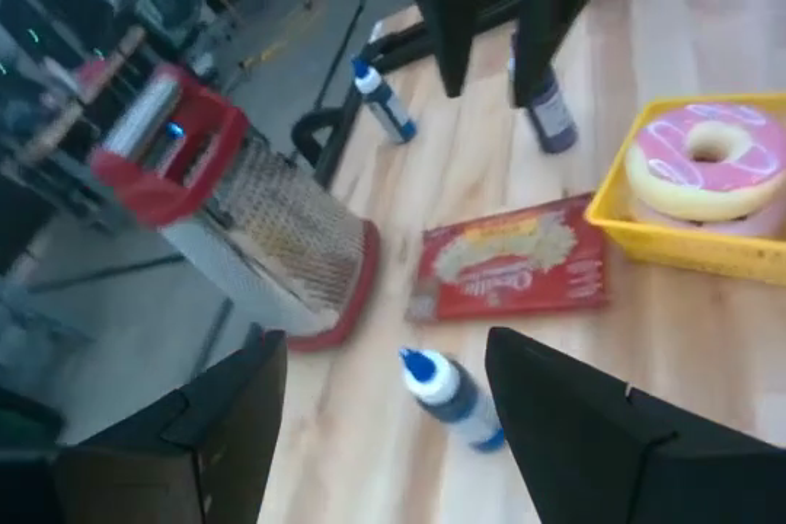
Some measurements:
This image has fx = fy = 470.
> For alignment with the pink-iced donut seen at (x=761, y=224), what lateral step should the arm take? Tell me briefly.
Maybe 22.8 centimetres to the right.
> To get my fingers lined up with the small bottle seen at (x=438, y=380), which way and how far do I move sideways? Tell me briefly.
3.9 centimetres to the right, roughly.
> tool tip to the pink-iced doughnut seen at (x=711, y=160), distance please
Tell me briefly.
Roughly 28.8 centimetres.
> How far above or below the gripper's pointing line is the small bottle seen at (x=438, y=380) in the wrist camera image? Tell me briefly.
9.3 centimetres down in the wrist view.
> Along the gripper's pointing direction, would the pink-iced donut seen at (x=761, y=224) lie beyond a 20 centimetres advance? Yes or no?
No.
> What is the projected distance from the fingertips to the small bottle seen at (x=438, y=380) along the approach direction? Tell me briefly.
12.8 centimetres.
